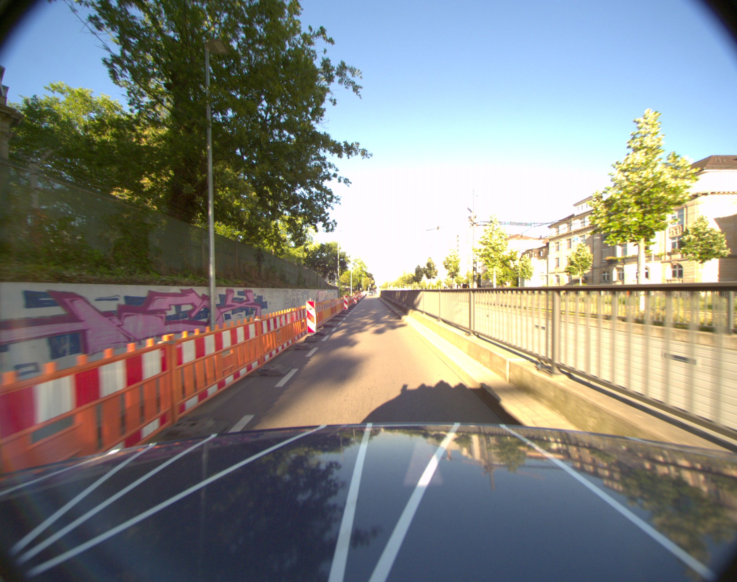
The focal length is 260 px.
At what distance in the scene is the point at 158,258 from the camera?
26.2 ft

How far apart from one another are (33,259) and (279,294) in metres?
8.85

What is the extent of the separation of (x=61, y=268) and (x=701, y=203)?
57.1 metres

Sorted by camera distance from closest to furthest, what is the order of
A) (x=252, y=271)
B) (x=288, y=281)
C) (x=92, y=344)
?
(x=92, y=344)
(x=252, y=271)
(x=288, y=281)

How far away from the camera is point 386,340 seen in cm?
863

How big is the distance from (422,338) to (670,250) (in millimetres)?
50059

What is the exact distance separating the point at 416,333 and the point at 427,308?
4.24ft

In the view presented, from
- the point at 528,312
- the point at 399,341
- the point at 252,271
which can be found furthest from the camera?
the point at 252,271

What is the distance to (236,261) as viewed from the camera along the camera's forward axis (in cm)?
1251

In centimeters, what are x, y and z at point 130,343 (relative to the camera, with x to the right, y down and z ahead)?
(-485, 100, 524)

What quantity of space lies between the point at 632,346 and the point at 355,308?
1868 centimetres

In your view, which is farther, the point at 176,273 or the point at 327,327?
the point at 327,327

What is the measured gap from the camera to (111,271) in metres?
6.34

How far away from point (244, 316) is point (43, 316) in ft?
20.0

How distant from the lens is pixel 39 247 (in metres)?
5.11

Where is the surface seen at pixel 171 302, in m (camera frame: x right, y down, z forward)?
(-4.85, 0.20, 6.32)

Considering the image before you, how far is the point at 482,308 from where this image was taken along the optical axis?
15.6 feet

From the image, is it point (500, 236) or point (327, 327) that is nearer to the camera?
point (327, 327)

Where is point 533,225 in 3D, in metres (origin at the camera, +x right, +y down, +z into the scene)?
(13.93, -5.81, 22.08)

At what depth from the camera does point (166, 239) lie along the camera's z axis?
8.32 metres

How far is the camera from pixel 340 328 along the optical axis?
11883 millimetres

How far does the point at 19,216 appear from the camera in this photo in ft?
15.9

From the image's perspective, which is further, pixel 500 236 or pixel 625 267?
pixel 625 267
